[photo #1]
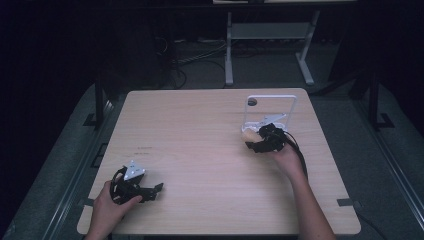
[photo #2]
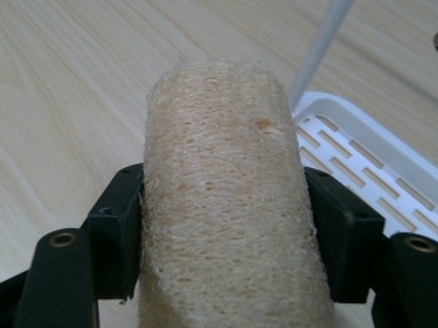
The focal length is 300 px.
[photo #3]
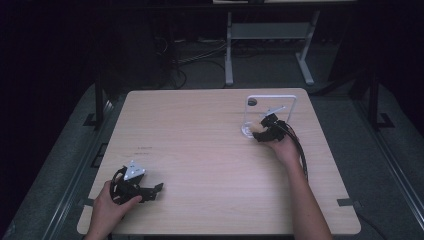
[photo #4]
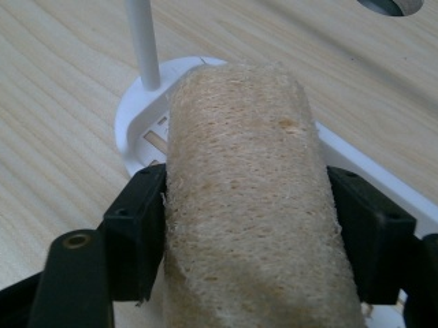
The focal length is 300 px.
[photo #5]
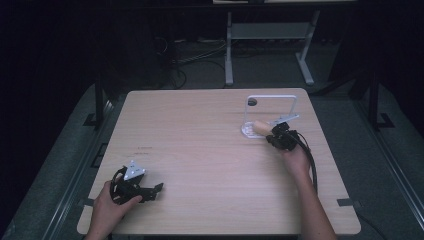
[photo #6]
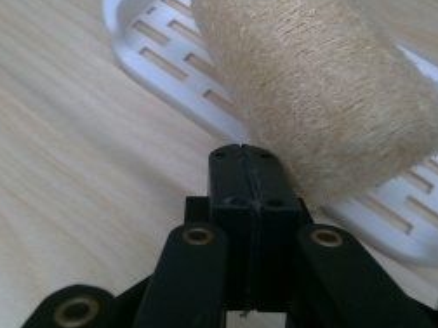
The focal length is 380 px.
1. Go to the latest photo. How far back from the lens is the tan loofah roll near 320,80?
Depth: 99 mm.
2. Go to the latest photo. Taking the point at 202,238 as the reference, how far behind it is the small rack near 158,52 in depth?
It's 75 mm deeper.
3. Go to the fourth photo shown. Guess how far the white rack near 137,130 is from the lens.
It's 122 mm away.
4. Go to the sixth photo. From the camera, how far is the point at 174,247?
67 mm from the camera.
